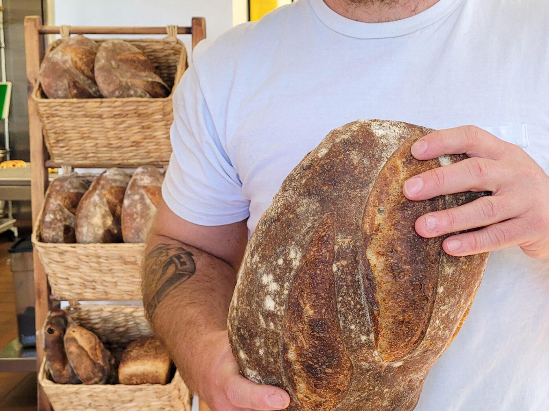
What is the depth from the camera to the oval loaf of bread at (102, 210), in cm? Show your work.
Edges: (107, 169), (97, 243)
Physical size across the line of sight ≈ 18.7 cm
Size in pixels = √((107 − 97)² + (243 − 169)²) = 75 px
Focal length ≈ 760 px
Distance = focal length × physical size / size in pixels = 760 × 18.7 / 75 = 189.5 cm
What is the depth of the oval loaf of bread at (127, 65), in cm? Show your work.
Edges: (98, 87), (170, 87)
Physical size across the line of sight ≈ 17.6 cm
Size in pixels = 170 − 98 = 72 px
Distance = focal length × physical size / size in pixels = 760 × 17.6 / 72 = 185.8 cm
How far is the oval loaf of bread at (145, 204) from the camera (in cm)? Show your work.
Edges: (150, 166), (131, 242)
Physical size across the line of sight ≈ 19.6 cm
Size in pixels = √((150 − 131)² + (242 − 166)²) = 78 px
Distance = focal length × physical size / size in pixels = 760 × 19.6 / 78 = 191.0 cm
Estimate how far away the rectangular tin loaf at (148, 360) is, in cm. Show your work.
Edges: (118, 366), (173, 366)
Physical size across the line of sight ≈ 14.1 cm
Size in pixels = 173 − 118 = 55 px
Distance = focal length × physical size / size in pixels = 760 × 14.1 / 55 = 194.8 cm
